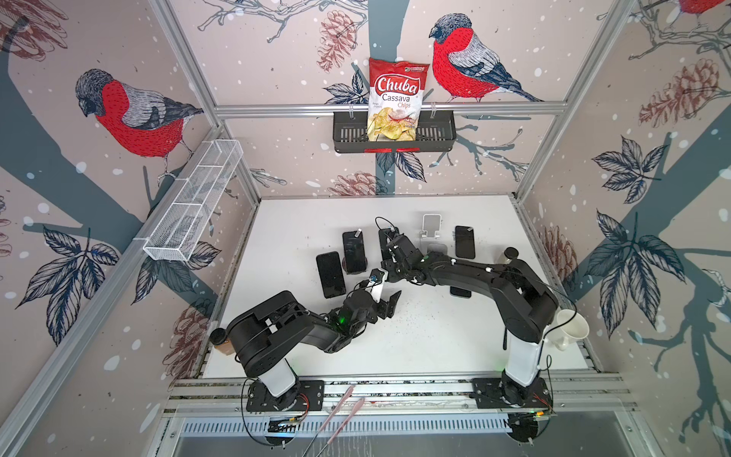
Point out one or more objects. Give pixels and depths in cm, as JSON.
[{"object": "white right phone stand", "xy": [430, 226], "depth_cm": 102.1}, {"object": "red cassava chips bag", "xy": [396, 89], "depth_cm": 84.5}, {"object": "white wire mesh basket", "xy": [178, 231], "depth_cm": 71.9}, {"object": "pink tongs", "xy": [340, 430], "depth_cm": 68.2}]
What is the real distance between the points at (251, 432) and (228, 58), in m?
1.054
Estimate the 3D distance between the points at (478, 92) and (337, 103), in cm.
48.2
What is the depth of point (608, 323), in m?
0.810
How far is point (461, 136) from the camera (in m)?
1.065
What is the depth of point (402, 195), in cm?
128.0
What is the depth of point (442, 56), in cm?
86.0
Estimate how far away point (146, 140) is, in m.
0.701
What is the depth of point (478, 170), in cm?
119.6
